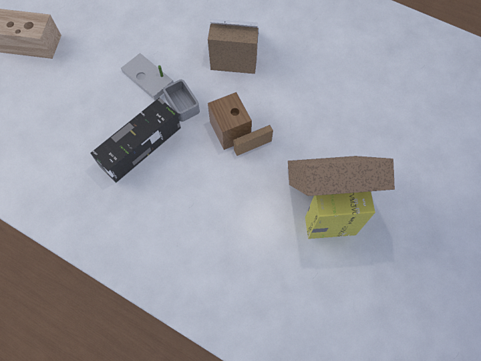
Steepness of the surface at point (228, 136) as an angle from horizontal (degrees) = 90
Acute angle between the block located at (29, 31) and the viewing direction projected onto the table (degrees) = 82
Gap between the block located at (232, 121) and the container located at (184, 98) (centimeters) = 3.2
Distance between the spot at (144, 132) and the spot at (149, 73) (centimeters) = 17.0
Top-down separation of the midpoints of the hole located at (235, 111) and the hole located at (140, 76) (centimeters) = 23.5
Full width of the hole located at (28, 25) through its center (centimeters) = 2.0
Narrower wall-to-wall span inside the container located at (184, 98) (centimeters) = 4.0
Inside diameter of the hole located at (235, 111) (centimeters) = 1.7
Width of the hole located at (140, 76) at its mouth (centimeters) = 2.0
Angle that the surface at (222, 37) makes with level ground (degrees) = 1
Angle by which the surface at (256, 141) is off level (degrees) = 89
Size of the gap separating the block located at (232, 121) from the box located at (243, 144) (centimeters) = 0.9
